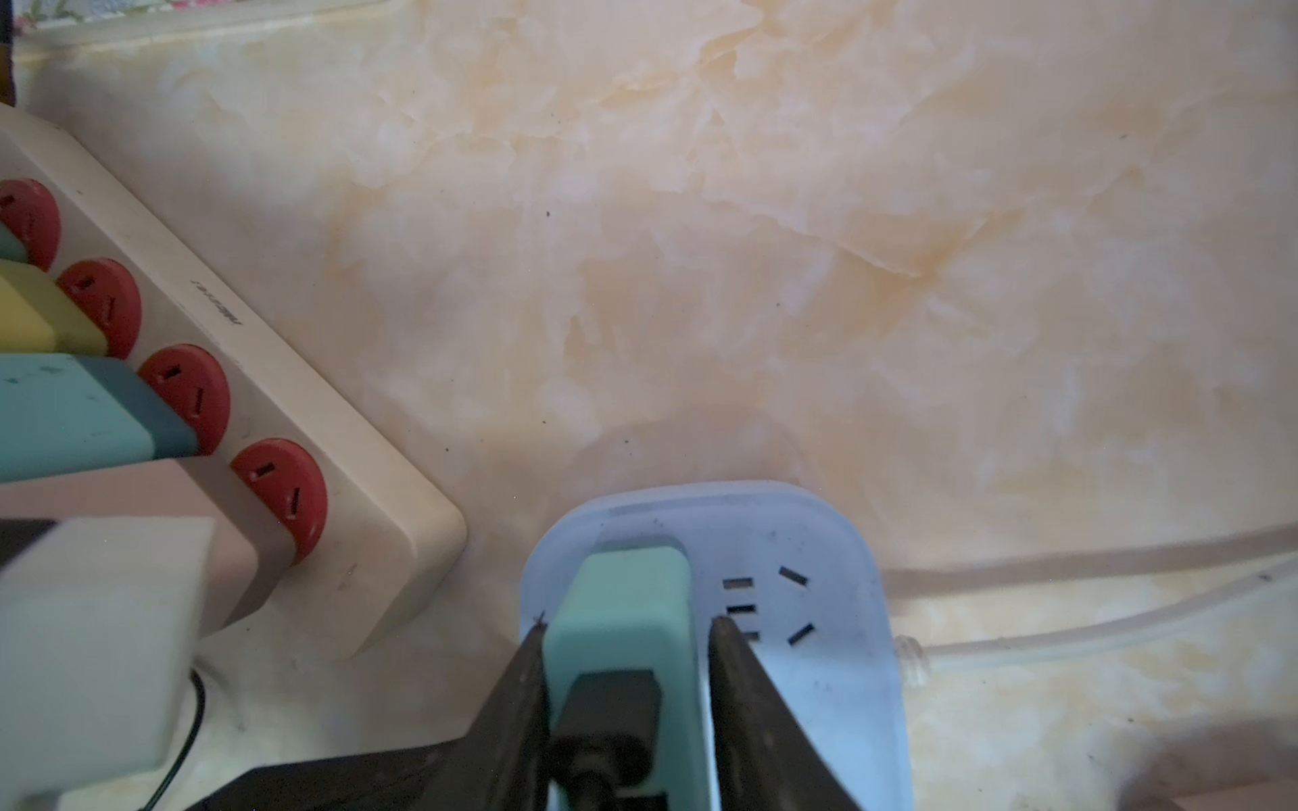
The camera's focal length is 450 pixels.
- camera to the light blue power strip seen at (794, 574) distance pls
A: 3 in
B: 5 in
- B
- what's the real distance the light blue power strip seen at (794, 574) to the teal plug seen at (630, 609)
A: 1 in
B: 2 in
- B
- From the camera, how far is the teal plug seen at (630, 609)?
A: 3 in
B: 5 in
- A
